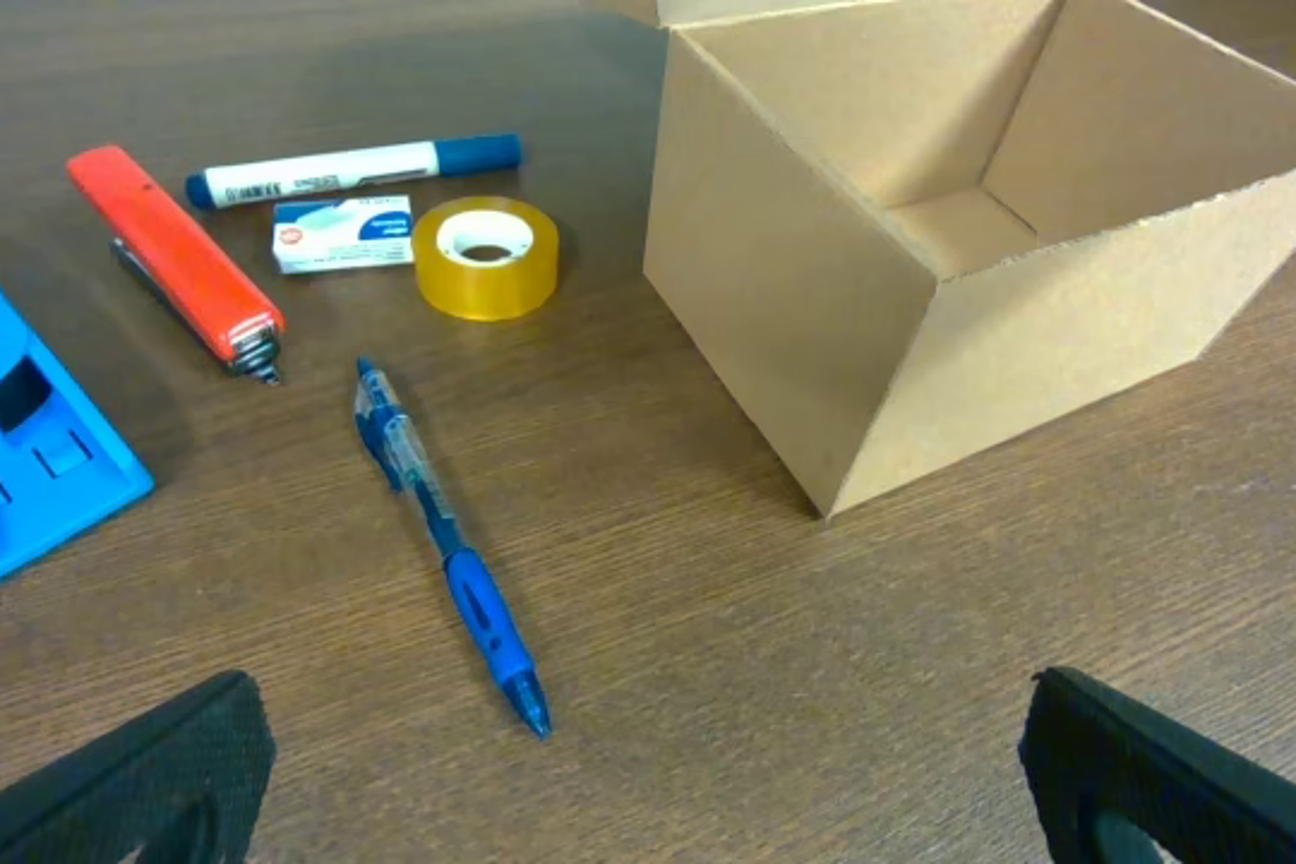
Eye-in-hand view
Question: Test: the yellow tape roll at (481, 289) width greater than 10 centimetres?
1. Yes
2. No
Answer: 2

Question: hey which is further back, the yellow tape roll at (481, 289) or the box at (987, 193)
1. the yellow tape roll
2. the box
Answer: 2

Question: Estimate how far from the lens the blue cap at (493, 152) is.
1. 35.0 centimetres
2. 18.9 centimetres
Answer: 1

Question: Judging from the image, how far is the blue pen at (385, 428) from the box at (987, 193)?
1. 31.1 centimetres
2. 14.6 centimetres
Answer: 1

